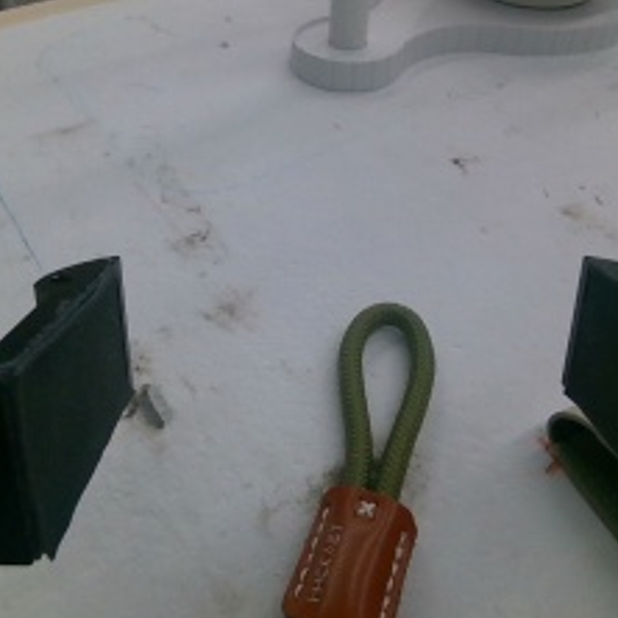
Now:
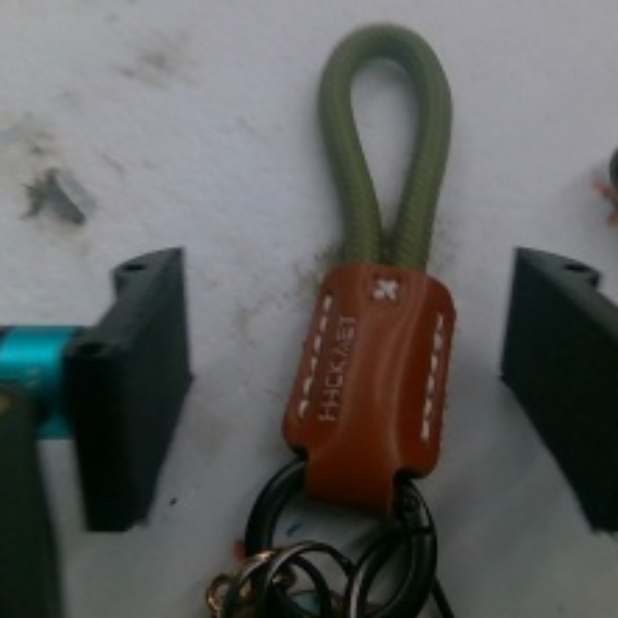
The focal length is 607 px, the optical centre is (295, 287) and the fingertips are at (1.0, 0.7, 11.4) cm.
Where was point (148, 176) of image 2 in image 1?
[212, 398]
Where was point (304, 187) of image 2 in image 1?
[322, 419]
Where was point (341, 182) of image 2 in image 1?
[347, 417]
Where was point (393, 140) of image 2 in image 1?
[391, 389]
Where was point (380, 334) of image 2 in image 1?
[358, 541]
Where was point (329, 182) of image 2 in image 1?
[340, 416]
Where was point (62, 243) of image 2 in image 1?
[146, 441]
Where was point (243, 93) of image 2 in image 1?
[287, 341]
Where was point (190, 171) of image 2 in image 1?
[242, 397]
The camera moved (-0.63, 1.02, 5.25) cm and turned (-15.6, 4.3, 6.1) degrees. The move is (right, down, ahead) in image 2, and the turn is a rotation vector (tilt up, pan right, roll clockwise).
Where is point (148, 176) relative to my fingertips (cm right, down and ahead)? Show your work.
In image 1: (212, 398)
Lens distortion: small
Without the rotation = (212, 398) rotated by (15.6, -4.3, -6.1) degrees = (170, 243)
Disparity in y = 243 - 176 = 67 px
Pixels from centre = 243 - 287 = -44 px
Depth = (focal length × move down - pixels from centre × move ahead) / disparity = (607 × 1.02 - (-44) × 5.25) / 67 = (619.14 - (-231)) / 67 = 850.14 / 67 = 12.7 cm
Right of the camera = (x - centre x) × depth / focal length = (148 - 295) × 12.7 / 607 = -3.1 cm
Down from the camera = (y - centre y) × depth / focal length = (176 - 287) × 12.7 / 607 = -2.3 cm
From the fingertips = (right, down, depth) - fingertips = (-3.1, -2.3, 12.7) - (1.0, 0.7, 11.4) = (-4.1, -3.0, 1.3) cm
Would the fingertips close on that exact spot? no
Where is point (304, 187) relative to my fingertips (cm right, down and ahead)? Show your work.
In image 1: (322, 419)
Lens distortion: small
Without the rotation = (322, 419) rotated by (15.6, -4.3, -6.1) degrees = (281, 251)
Disparity in y = 251 - 187 = 64 px
Pixels from centre = 251 - 287 = -36 px
Depth = (focal length × move down - pixels from centre × move ahead) / disparity = (607 × 1.02 - (-36) × 5.25) / 64 = (619.14 - (-189)) / 64 = 808.14 / 64 = 12.6 cm
Right of the camera = (x - centre x) × depth / focal length = (304 - 295) × 12.6 / 607 = 0.2 cm
Down from the camera = (y - centre y) × depth / focal length = (187 - 287) × 12.6 / 607 = -2.1 cm
From the fingertips = (right, down, depth) - fingertips = (0.2, -2.1, 12.6) - (1.0, 0.7, 11.4) = (-0.8, -2.8, 1.2) cm
Would the fingertips close on that exact spot? no
